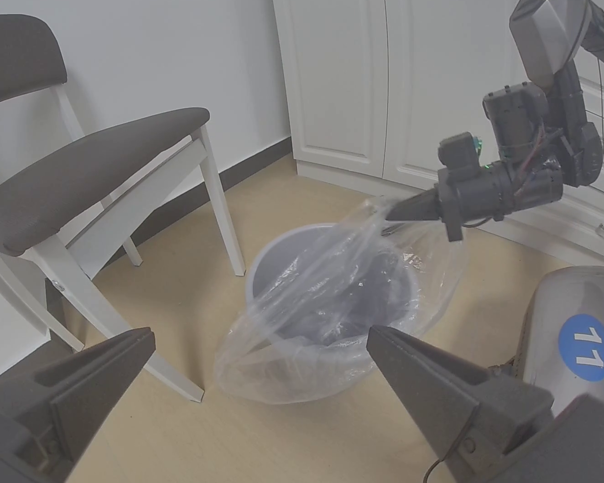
I'd like to know which is nearer the camera: point [401, 189] or point [367, 86]. Answer: point [367, 86]
Along the viewing direction, how far away is point [317, 215], in centimetres? Answer: around 83.3 cm
Which object, point [134, 362] or point [214, 21], has more distance to the camera? Answer: point [214, 21]
How much extra depth does point [345, 134] have over point [220, 291], in centimetres? Answer: around 20.1 cm
Any idea how far point [345, 134] is from point [367, 86], in centimetres? Answer: around 19.1 cm
